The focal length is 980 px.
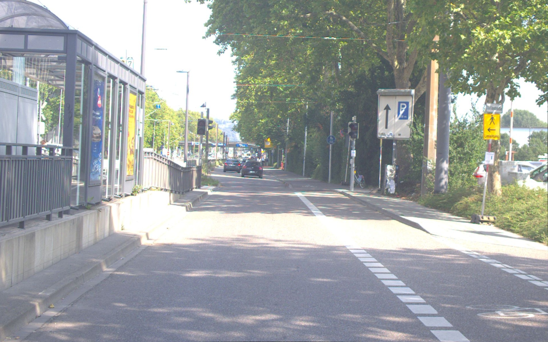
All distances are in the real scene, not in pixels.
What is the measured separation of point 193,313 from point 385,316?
1.76 metres

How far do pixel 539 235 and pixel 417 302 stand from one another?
10726 mm

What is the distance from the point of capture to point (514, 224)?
21.8m

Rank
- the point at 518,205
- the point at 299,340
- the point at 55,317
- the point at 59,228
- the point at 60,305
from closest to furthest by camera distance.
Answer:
1. the point at 299,340
2. the point at 55,317
3. the point at 60,305
4. the point at 59,228
5. the point at 518,205

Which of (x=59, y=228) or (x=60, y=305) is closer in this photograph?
(x=60, y=305)

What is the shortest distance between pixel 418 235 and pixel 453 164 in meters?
15.3

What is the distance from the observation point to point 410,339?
26.1 ft

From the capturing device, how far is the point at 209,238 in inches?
674

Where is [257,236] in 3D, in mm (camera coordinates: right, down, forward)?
(-261, 1245, 17881)

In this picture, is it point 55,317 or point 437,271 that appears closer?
point 55,317

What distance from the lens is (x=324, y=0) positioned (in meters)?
36.4

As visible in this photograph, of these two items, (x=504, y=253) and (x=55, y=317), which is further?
(x=504, y=253)

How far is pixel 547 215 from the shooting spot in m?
20.8

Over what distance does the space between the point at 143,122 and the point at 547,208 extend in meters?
8.85

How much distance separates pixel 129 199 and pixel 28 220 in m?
6.77

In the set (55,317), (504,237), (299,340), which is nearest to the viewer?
(299,340)

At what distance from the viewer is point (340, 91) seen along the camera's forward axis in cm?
5670

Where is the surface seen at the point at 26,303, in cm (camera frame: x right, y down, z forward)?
(-220, 121, 876)

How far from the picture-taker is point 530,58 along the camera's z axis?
26.1 m

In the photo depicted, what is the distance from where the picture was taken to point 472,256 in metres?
14.9

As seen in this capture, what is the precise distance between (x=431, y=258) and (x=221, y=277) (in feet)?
13.0

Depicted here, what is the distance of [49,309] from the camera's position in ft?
30.2

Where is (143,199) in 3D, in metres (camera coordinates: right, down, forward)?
(-2.59, 0.64, 19.63)
